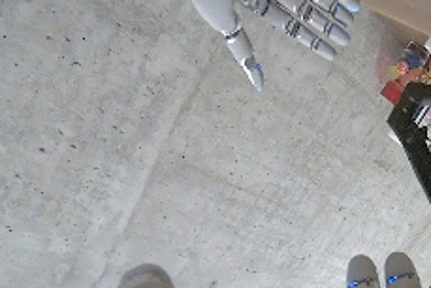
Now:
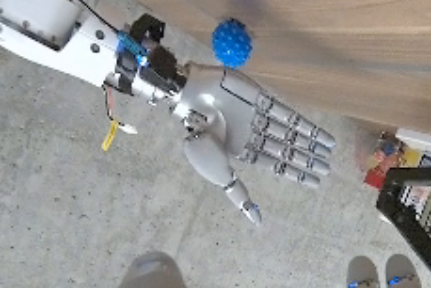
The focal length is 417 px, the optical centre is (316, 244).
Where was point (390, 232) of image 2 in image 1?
[397, 153]
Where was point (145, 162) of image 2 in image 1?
[149, 17]
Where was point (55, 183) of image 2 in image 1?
[47, 19]
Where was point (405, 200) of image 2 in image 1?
[419, 121]
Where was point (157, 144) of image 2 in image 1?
out of view
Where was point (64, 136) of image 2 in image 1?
out of view
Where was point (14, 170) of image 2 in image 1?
out of view
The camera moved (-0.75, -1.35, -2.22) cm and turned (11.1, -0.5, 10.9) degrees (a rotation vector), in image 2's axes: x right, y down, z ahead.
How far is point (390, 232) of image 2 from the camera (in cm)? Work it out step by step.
In image 1: (397, 153)
Lens distortion: small, but non-square pixels can throw off triangulation
Depth ≈ 148.4 cm
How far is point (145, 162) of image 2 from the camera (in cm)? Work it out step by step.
In image 1: (149, 17)
Lens distortion: small, but non-square pixels can throw off triangulation
Depth ≈ 91.4 cm
